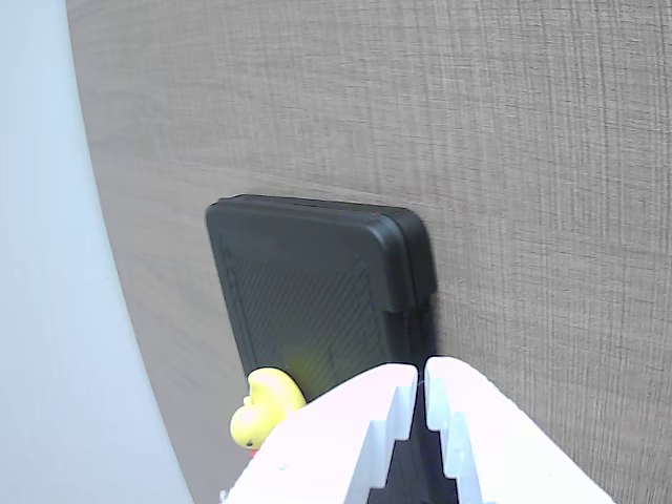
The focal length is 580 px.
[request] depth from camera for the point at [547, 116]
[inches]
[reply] 5.1 inches
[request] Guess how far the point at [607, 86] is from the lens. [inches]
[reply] 4.6 inches
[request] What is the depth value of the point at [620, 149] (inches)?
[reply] 4.7 inches
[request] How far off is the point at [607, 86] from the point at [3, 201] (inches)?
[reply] 16.8 inches
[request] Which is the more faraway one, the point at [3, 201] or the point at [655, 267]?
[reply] the point at [3, 201]
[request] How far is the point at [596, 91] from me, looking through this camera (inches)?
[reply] 4.7 inches
